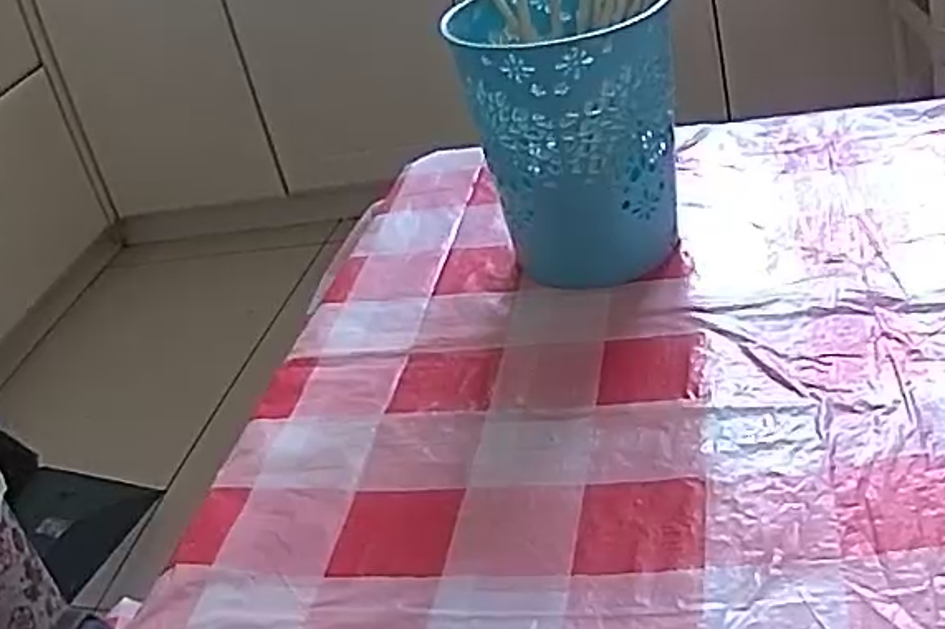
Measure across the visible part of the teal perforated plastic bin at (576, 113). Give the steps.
True size ≈ 10.5 cm
Edge pixels: (482, 145), (671, 129)
Size in pixels = √((671 - 482)² + (145 - 129)²) = 190 px
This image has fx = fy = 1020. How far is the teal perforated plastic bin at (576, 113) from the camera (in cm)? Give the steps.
Distance = focal length × true size / size in pixels = 1020 × 10.5 / 190 = 56.4 cm
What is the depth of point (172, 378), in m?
1.42
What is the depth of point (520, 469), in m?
0.47
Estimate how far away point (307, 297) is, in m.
1.53
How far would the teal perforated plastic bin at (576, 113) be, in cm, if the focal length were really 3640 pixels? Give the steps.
Distance = focal length × true size / size in pixels = 3640 × 10.5 / 190 = 201.2 cm
